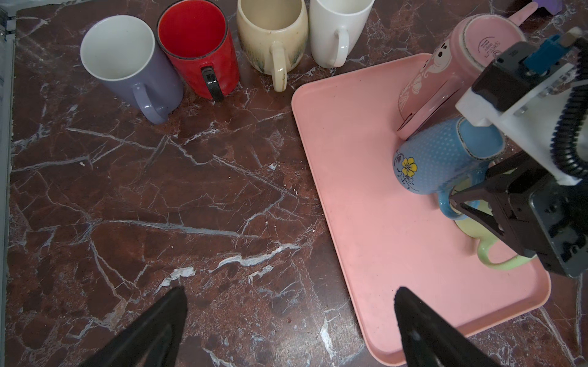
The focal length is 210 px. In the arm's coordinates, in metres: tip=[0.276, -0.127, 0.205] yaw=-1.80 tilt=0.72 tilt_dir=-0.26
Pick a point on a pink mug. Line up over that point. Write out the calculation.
Pink mug: pixel (484, 33)
Spot straight below the gripper: (286, 260)
Error right in the image ≈ 0.219 m
Error up in the image ≈ 0.235 m
Image right, in the arm's axes = (cos(yaw), sin(yaw)) = (cos(-1.80), sin(-1.80)) = (-0.227, -0.974)
Image up, in the arm's axes = (-sin(yaw), cos(yaw)) = (0.974, -0.227)
Move = error right · image right + error up · image up = 0.219 · (-0.227, -0.974) + 0.235 · (0.974, -0.227) = (0.179, -0.267) m
Target = tip + move = (0.276, -0.127) + (0.179, -0.267) = (0.455, -0.394) m
Length of the move = √(0.179² + (-0.267)²) = 0.321 m
Lined up to begin with (within 0.02 m)? 0.321 ≥ 0.02, so no
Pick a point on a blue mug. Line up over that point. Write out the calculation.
Blue mug: pixel (446, 154)
Spot straight below the gripper: (286, 260)
Error right in the image ≈ 0.178 m
Error up in the image ≈ 0.112 m
Image right, in the arm's axes = (cos(yaw), sin(yaw)) = (cos(-1.80), sin(-1.80)) = (-0.227, -0.974)
Image up, in the arm's axes = (-sin(yaw), cos(yaw)) = (0.974, -0.227)
Move = error right · image right + error up · image up = 0.178 · (-0.227, -0.974) + 0.112 · (0.974, -0.227) = (0.069, -0.199) m
Target = tip + move = (0.276, -0.127) + (0.069, -0.199) = (0.345, -0.326) m
Length of the move = √(0.069² + (-0.199)²) = 0.211 m
Lined up to begin with (within 0.02 m)? 0.211 ≥ 0.02, so no
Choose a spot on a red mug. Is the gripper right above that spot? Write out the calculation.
Red mug: pixel (194, 38)
Spot straight below the gripper: (286, 260)
Error right in the image ≈ -0.136 m
Error up in the image ≈ 0.294 m
Image right, in the arm's axes = (cos(yaw), sin(yaw)) = (cos(-1.80), sin(-1.80)) = (-0.227, -0.974)
Image up, in the arm's axes = (-sin(yaw), cos(yaw)) = (0.974, -0.227)
Move = error right · image right + error up · image up = -0.136 · (-0.227, -0.974) + 0.294 · (0.974, -0.227) = (0.317, 0.066) m
Target = tip + move = (0.276, -0.127) + (0.317, 0.066) = (0.593, -0.061) m
Length of the move = √(0.317² + 0.066²) = 0.324 m
Lined up (within 0.02 m)? 0.324 ≥ 0.02, so no
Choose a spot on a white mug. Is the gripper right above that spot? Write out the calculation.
White mug: pixel (337, 17)
Spot straight below the gripper: (286, 260)
Error right in the image ≈ 0.059 m
Error up in the image ≈ 0.270 m
Image right, in the arm's axes = (cos(yaw), sin(yaw)) = (cos(-1.80), sin(-1.80)) = (-0.227, -0.974)
Image up, in the arm's axes = (-sin(yaw), cos(yaw)) = (0.974, -0.227)
Move = error right · image right + error up · image up = 0.059 · (-0.227, -0.974) + 0.270 · (0.974, -0.227) = (0.250, -0.119) m
Target = tip + move = (0.276, -0.127) + (0.250, -0.119) = (0.526, -0.246) m
Length of the move = √(0.250² + (-0.119)²) = 0.277 m
Lined up (within 0.02 m)? 0.277 ≥ 0.02, so no
